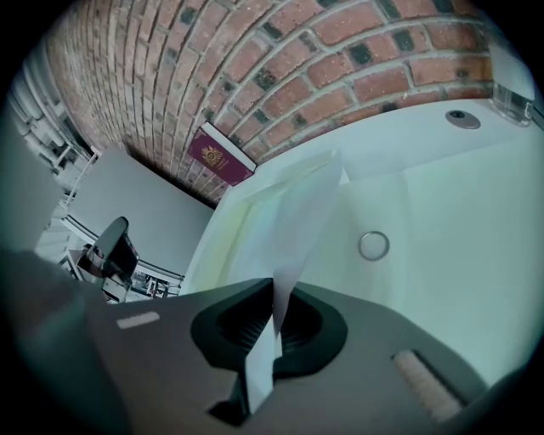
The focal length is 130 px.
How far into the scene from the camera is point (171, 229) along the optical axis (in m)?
0.63

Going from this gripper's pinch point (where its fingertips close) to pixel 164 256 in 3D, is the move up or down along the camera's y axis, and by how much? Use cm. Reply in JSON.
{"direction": "down", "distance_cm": 18.6}

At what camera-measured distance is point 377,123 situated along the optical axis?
160 millimetres

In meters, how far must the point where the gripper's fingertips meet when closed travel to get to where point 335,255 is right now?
0.07

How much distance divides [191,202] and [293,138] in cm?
72.7

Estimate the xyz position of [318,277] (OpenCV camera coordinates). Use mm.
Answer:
(46, 66, 125)

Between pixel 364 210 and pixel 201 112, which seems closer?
pixel 364 210

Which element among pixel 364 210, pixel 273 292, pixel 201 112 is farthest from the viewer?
pixel 201 112

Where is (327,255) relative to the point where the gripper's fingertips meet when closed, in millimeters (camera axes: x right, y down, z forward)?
(64, -9, 24)

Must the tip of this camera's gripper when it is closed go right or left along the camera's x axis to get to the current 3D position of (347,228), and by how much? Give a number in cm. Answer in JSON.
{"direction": "right", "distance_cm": 8.5}

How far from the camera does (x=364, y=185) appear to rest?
0.14 meters

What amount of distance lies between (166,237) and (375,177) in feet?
2.99

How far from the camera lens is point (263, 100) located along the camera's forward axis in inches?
8.96

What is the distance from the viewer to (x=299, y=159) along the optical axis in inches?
10.68

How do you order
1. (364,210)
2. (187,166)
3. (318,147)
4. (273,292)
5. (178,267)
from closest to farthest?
(273,292), (364,210), (318,147), (187,166), (178,267)

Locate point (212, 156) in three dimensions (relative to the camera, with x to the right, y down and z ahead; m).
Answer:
(-0.208, -0.191, 0.375)

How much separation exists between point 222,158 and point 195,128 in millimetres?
146

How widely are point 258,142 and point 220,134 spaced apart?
0.12 meters

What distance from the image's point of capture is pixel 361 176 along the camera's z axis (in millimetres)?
145

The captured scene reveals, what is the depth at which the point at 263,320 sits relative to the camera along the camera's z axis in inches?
3.57

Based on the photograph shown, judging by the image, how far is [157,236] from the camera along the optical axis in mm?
575

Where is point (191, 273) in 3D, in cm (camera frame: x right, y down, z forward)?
(-30.1, 20.9, 39.0)

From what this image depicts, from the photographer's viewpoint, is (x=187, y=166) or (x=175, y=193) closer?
(x=187, y=166)

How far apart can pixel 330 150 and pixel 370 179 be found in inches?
4.37

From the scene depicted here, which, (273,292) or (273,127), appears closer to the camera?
(273,292)

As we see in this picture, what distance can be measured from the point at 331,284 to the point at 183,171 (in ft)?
2.70

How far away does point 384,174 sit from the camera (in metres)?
0.12
